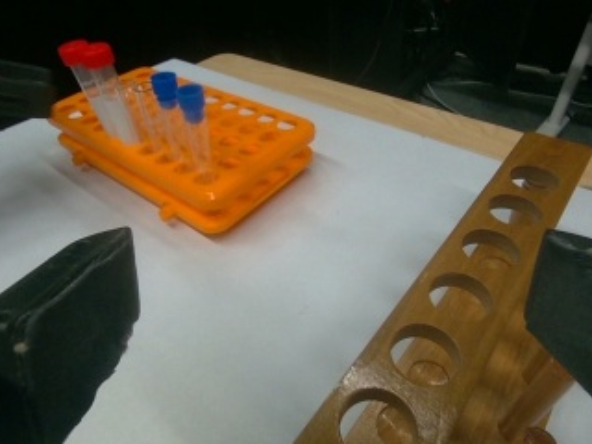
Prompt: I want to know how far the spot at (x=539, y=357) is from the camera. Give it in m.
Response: approx. 0.189 m

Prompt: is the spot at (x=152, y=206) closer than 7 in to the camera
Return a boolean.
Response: false

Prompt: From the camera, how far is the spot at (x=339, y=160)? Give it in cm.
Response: approx. 37.2 cm

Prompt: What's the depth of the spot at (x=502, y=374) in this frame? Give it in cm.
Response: approx. 20.0 cm

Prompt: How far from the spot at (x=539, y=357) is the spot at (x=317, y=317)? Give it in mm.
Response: approx. 117 mm

